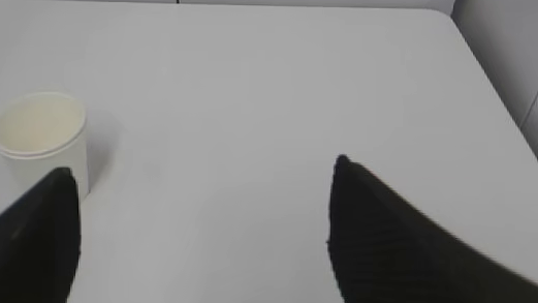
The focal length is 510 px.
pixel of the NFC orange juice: not in view
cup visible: yes
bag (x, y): no bag in view
